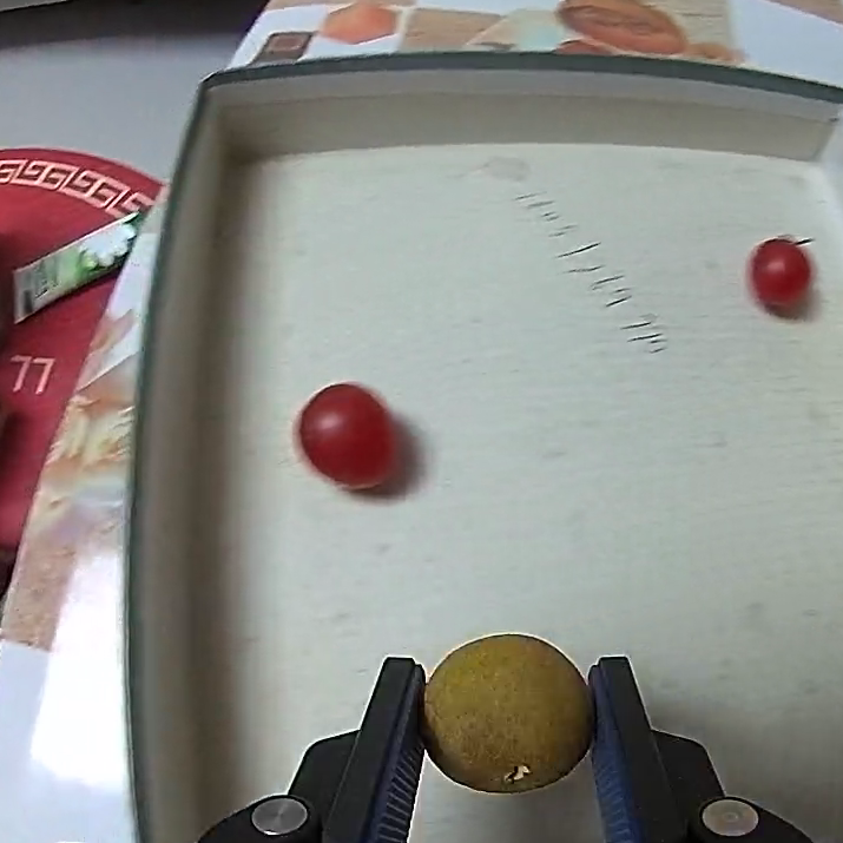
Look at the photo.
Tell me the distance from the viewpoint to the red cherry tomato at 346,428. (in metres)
0.153 metres.

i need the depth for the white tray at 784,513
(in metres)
Roughly 0.177 metres from the viewpoint.

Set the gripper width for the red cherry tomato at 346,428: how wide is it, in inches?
0.9 inches

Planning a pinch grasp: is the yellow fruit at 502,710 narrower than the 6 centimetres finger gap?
Yep

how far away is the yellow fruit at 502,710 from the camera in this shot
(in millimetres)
That's 104 millimetres.

